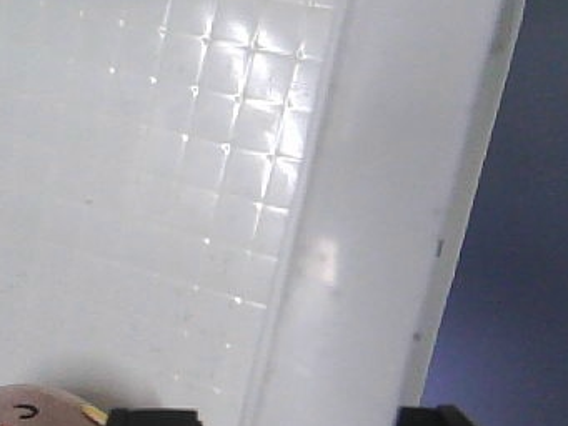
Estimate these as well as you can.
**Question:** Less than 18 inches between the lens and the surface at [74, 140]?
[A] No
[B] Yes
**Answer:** B

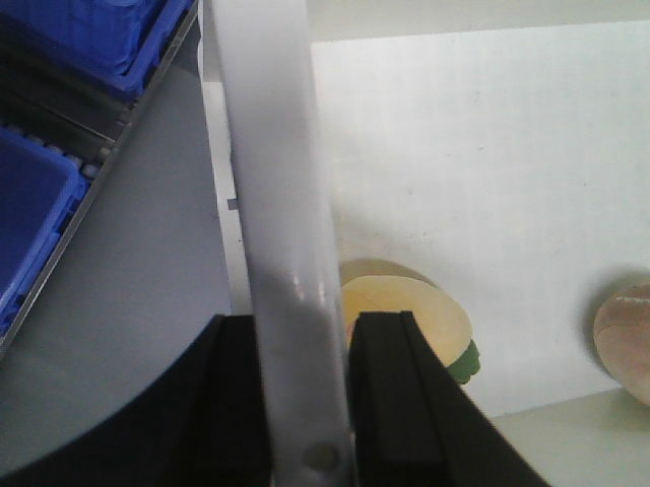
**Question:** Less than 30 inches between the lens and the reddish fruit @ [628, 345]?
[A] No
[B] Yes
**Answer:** B

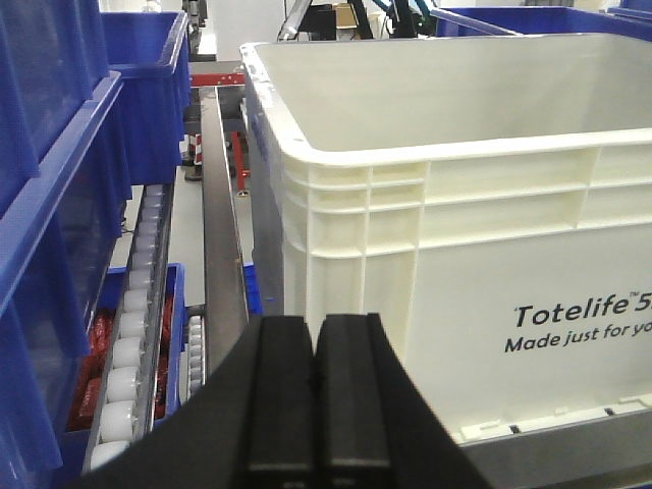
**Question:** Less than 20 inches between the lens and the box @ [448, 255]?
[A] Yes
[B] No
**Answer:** A

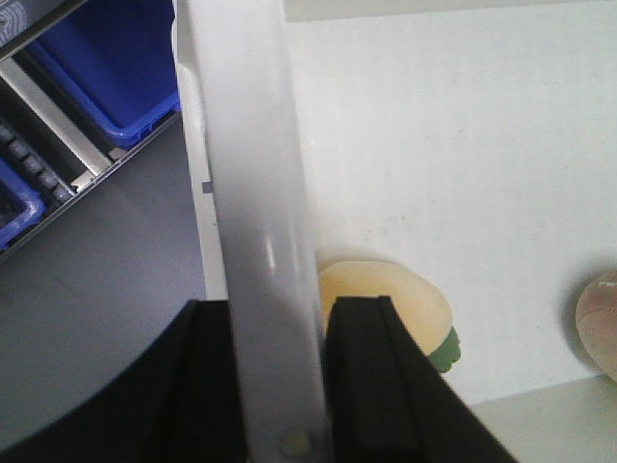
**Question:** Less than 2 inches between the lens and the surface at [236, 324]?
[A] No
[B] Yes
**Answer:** A

